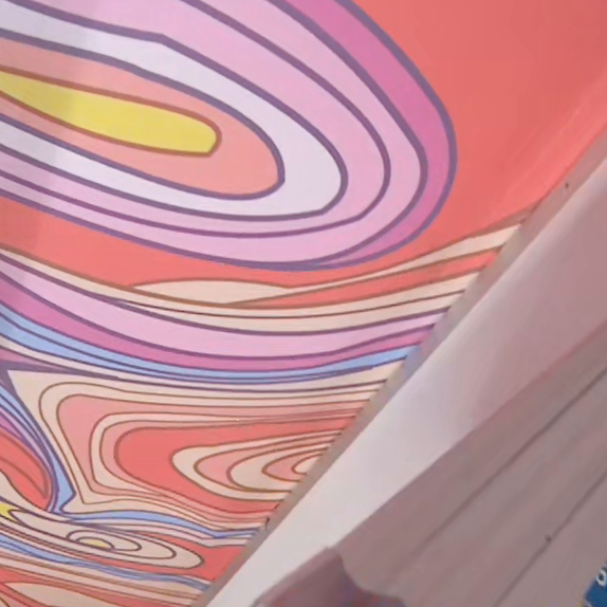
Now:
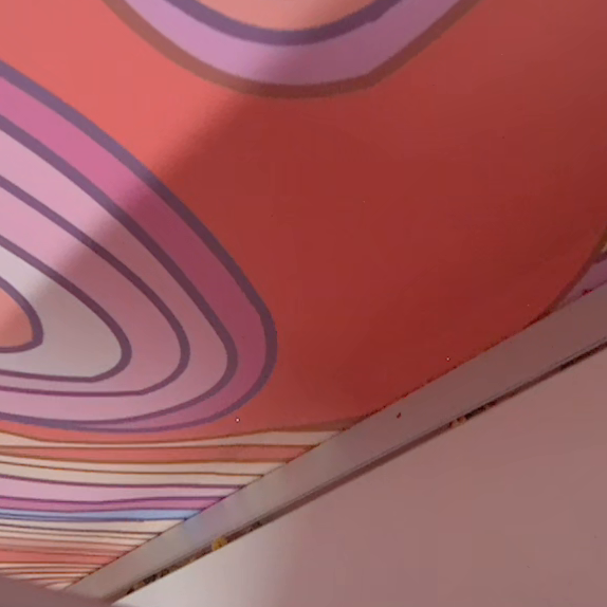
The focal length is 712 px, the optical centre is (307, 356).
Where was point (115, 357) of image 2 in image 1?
[336, 184]
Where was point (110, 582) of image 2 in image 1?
[351, 437]
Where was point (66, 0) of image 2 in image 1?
out of view
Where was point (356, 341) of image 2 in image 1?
[520, 121]
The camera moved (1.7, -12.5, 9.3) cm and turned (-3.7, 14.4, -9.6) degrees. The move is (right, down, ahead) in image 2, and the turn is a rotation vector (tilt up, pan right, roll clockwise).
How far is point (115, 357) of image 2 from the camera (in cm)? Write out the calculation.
Same point in image 1: (336, 184)
Lens distortion: small, but non-square pixels can throw off triangulation
Depth ~ 31.4 cm
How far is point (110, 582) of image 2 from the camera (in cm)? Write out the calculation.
Same point in image 1: (351, 437)
Lens distortion: small, but non-square pixels can throw off triangulation
Depth ~ 48.5 cm
